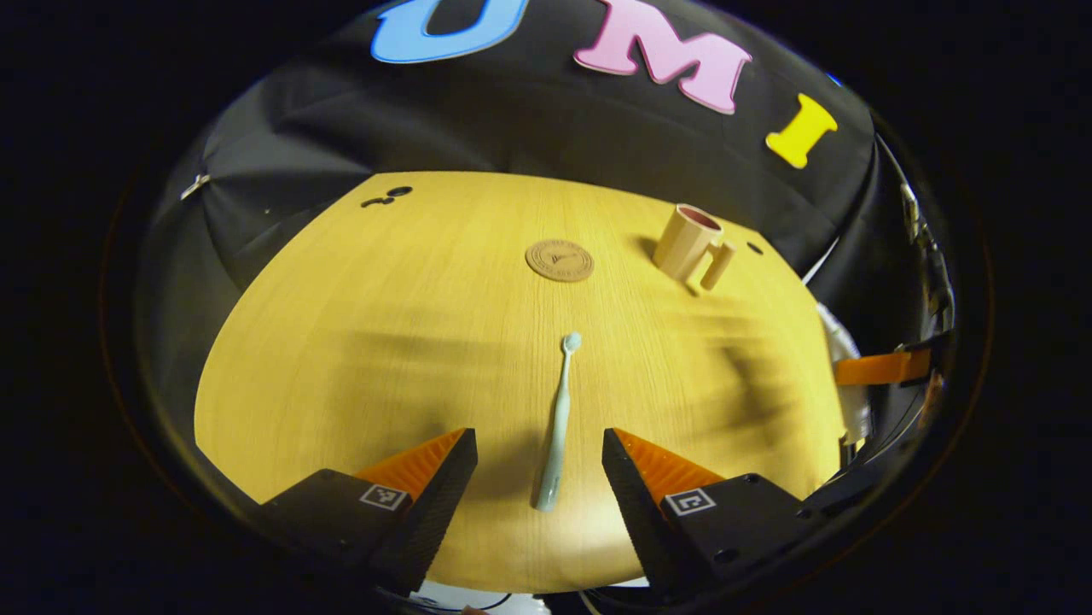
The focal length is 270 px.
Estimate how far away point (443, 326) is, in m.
0.24
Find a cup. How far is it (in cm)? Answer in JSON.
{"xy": [689, 243], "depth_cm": 32.3}
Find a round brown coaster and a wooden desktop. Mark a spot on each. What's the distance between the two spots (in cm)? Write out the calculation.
Round brown coaster: pixel (560, 260), depth ≈ 34.2 cm
Wooden desktop: pixel (358, 342), depth ≈ 20.9 cm
Offset in the image plane ≈ 21.9 cm
Depth offset = 34.2 - 20.9 = 13.3 cm
Total distance = √(offset in the image plane² + depth offset²) = √(21.9² + 13.3²) = 25.6 cm
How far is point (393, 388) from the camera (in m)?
0.19
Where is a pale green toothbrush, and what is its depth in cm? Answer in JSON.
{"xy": [559, 433], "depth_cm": 18.8}
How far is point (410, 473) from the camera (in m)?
0.09
